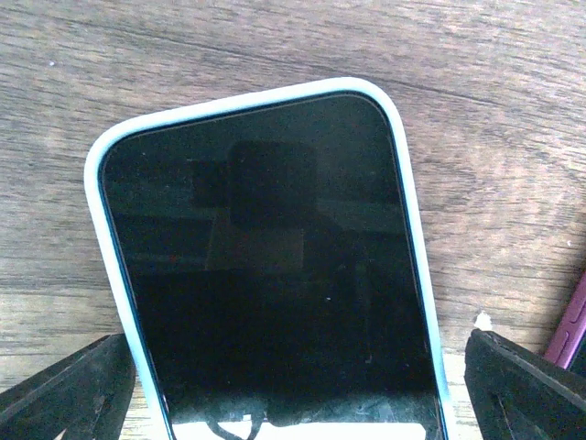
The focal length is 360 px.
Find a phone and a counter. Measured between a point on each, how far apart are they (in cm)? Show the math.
Phone: pixel (275, 275), depth ≈ 9.2 cm
Counter: pixel (494, 83), depth ≈ 10.0 cm
Offset in the image plane ≈ 8.1 cm
Depth offset = 10.0 - 9.2 = 0.8 cm
Total distance = √(offset in the image plane² + depth offset²) = √(8.1² + 0.8²) = 8.1 cm
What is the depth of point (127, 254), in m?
0.088
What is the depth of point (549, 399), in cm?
6.3
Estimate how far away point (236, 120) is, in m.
0.086
